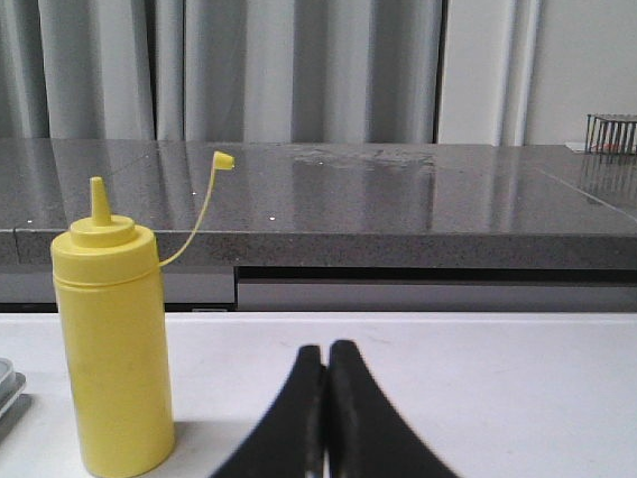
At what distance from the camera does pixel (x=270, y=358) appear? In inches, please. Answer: 20.6 in
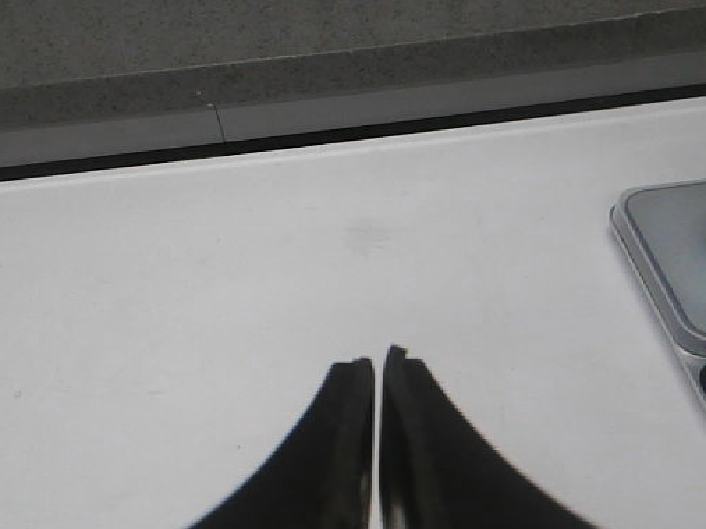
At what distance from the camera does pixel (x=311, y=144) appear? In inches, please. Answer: 25.7 in
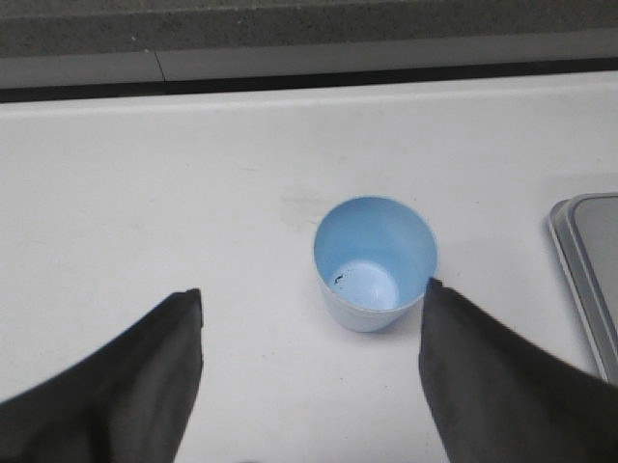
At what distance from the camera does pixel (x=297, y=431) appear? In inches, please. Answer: 12.1 in
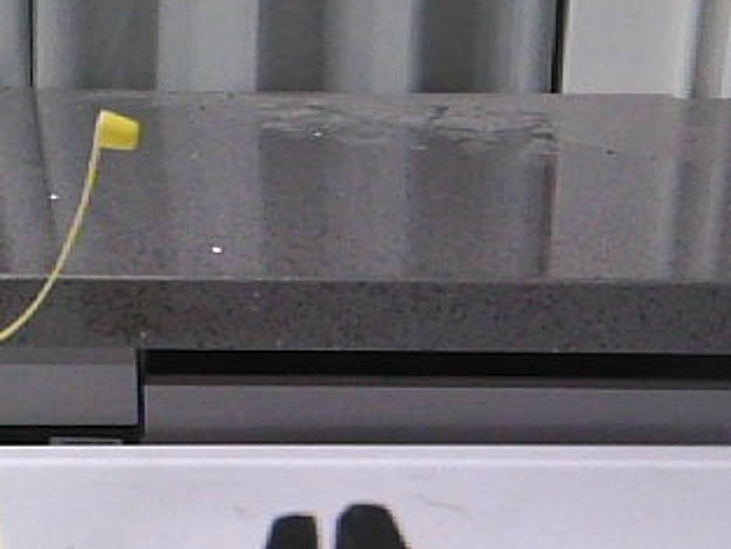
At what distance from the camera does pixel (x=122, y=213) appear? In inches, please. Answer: 27.4 in
